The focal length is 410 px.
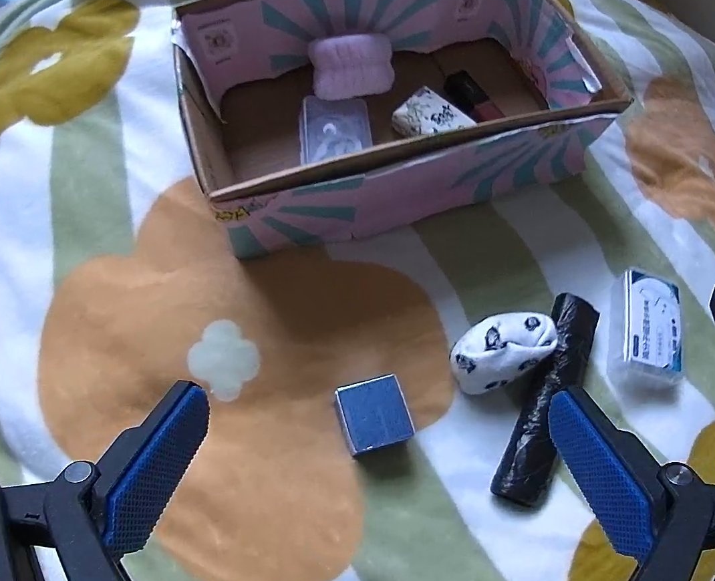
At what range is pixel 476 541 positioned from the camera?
0.205 meters

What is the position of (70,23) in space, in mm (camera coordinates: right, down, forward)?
(-396, -353, 365)

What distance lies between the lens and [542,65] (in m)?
0.329

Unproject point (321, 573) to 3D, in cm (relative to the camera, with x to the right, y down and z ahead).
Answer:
(-2.3, 16.5, 19.8)

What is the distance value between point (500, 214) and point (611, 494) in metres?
0.264

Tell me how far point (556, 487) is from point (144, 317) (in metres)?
0.295

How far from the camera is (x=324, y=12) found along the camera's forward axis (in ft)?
0.949

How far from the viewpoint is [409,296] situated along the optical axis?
0.280 metres

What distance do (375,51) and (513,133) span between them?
144 millimetres

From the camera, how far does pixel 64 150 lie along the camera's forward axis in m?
0.294

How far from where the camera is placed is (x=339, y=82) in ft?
1.009

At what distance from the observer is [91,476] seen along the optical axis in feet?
0.220

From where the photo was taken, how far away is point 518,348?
0.235 meters

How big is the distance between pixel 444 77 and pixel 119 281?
0.334 meters

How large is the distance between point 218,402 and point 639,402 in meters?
0.285

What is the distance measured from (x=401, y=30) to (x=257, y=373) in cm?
32.2

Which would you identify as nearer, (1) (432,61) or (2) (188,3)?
(2) (188,3)

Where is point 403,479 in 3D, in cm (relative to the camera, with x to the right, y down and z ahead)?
(2.7, 11.3, 22.7)

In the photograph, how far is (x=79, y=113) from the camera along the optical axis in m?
0.310

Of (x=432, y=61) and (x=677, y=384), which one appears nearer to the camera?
(x=677, y=384)
